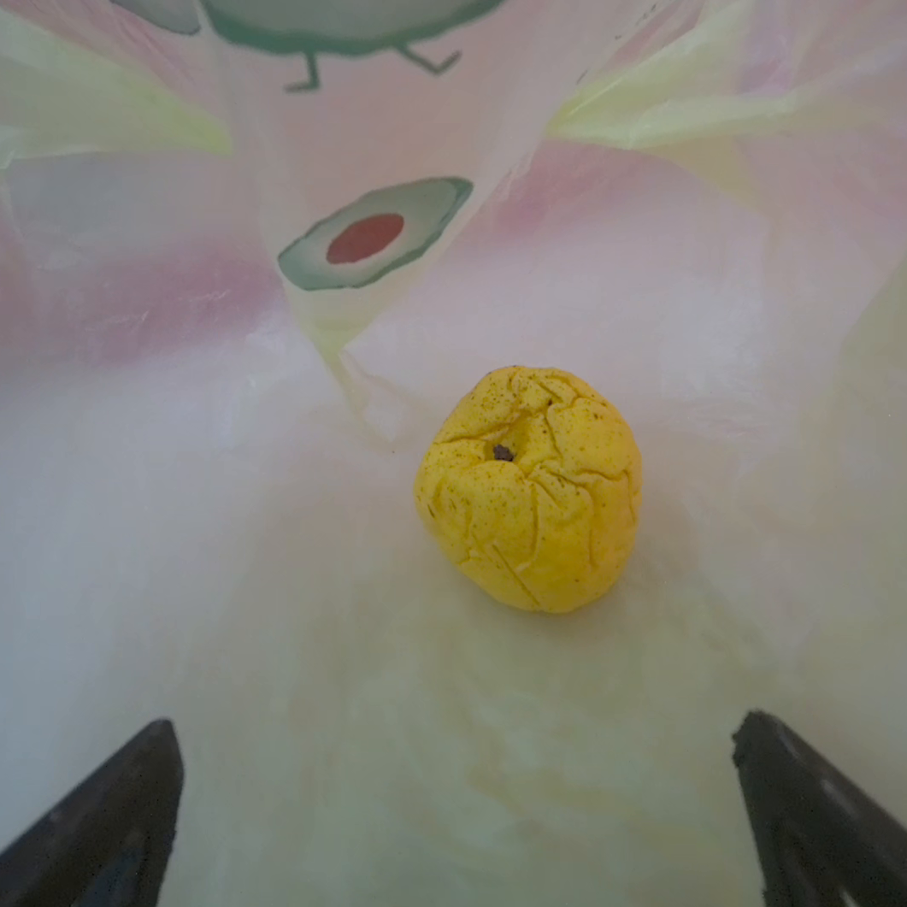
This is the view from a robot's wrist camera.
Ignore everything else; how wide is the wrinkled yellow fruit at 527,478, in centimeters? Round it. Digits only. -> 7
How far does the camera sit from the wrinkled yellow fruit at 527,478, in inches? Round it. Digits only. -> 7
